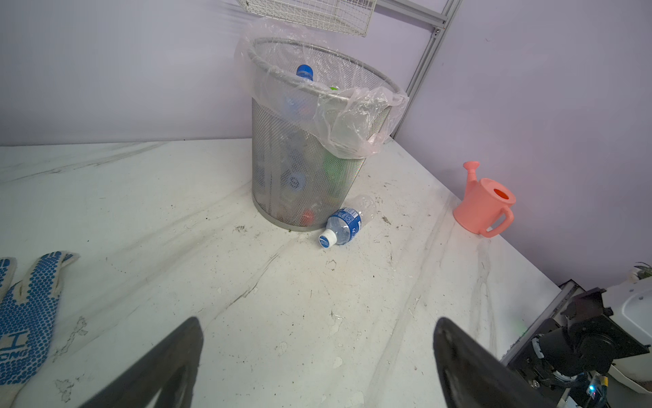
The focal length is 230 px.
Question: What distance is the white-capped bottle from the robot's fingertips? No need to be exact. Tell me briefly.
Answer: The white-capped bottle is located 367 millimeters from the end effector's fingertips.

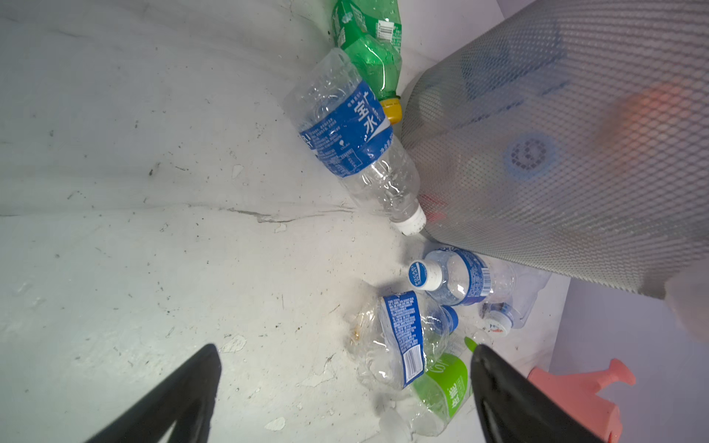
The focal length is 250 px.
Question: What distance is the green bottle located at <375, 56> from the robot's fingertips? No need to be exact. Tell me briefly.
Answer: The green bottle located at <375, 56> is located 217 millimeters from the end effector's fingertips.

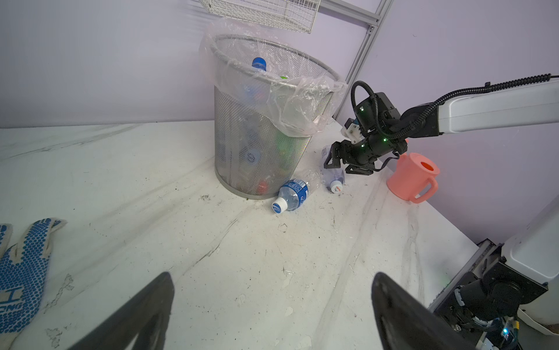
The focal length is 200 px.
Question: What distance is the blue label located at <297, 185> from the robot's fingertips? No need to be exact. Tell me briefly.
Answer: The blue label located at <297, 185> is located 386 millimeters from the end effector's fingertips.

